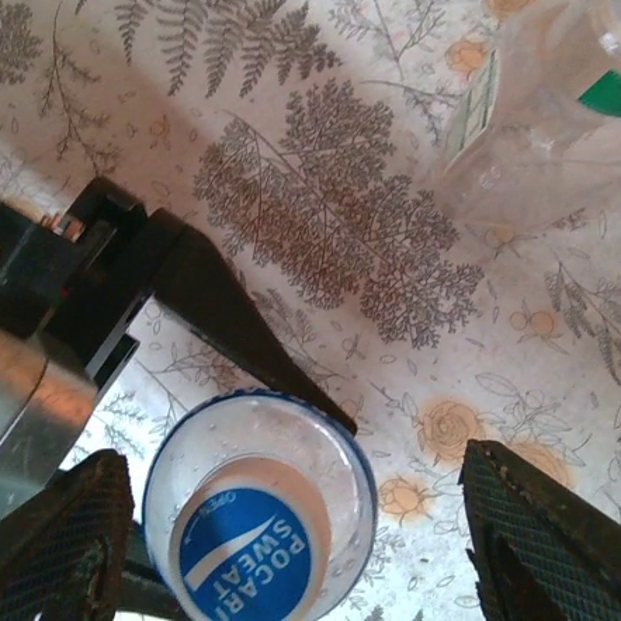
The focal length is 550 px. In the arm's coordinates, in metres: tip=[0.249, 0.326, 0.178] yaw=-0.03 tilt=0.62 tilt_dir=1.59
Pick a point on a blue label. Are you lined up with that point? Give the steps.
Blue label: pixel (245, 558)
Spot straight below the gripper: (303, 439)
Error right in the picture: about -0.010 m
Error up in the picture: about -0.017 m
Picture right, in the arm's axes = (cos(yaw), sin(yaw)) = (cos(-0.03), sin(-0.03)) = (1.000, -0.030)
Picture up, in the arm's axes = (-sin(yaw), cos(yaw)) = (0.030, 1.000)
Move = error right * picture right + error up * picture up = -0.010 * (1.000, -0.030) + (-0.017) * (0.030, 1.000) = (-0.011, -0.017) m
Target = tip + move = (0.249, 0.326) + (-0.011, -0.017) = (0.238, 0.309) m
Distance to move = sqrt((-0.011)^2 + (-0.017)^2) = 0.02025 m
Lined up (within 0.02 m)? 0.02025 >= 0.02, so no
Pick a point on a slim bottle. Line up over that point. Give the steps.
Slim bottle: pixel (572, 104)
Spot straight below the gripper: (303, 439)
Error right in the picture: about 0.078 m
Error up in the picture: about 0.092 m
Picture right, in the arm's axes = (cos(yaw), sin(yaw)) = (cos(-0.03), sin(-0.03)) = (1.000, -0.030)
Picture up, in the arm's axes = (-sin(yaw), cos(yaw)) = (0.030, 1.000)
Move = error right * picture right + error up * picture up = 0.078 * (1.000, -0.030) + 0.092 * (0.030, 1.000) = (0.081, 0.090) m
Target = tip + move = (0.249, 0.326) + (0.081, 0.090) = (0.330, 0.416) m
Distance to move = sqrt(0.081^2 + 0.090^2) = 0.121 m
Lined up before the move (within 0.02 m)? 0.121 >= 0.02, so no
